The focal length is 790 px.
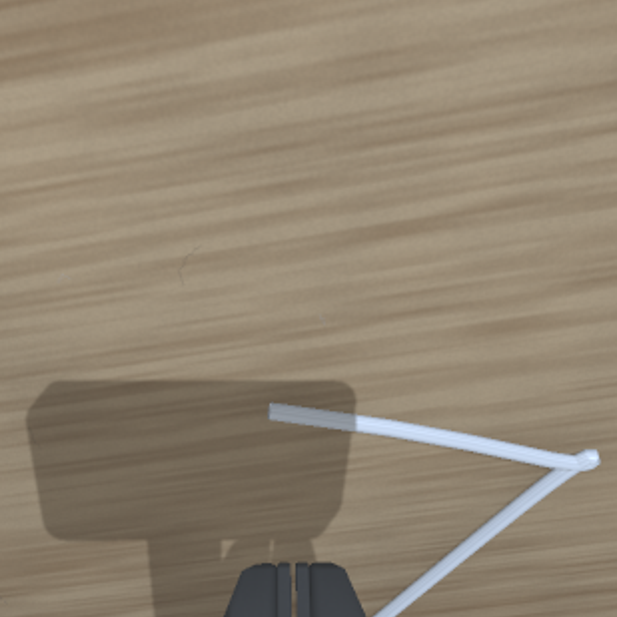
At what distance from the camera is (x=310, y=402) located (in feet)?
0.515

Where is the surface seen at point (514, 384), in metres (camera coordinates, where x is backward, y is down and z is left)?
(-0.156, 0.015, -0.041)

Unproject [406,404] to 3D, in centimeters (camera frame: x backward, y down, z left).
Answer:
(-15.8, 1.9, -2.0)

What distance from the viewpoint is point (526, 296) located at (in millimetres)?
142

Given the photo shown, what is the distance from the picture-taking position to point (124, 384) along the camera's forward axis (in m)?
0.153

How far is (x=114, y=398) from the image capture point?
15.5cm

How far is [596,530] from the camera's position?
0.185m

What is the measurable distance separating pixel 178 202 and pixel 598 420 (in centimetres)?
9.6

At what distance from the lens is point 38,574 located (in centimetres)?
19.0

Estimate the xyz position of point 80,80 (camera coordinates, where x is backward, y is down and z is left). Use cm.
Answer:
(-11.6, -3.3, 3.3)

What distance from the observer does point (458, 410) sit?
0.524 feet

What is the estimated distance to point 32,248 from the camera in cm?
13.3

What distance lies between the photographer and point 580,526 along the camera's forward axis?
0.184 meters
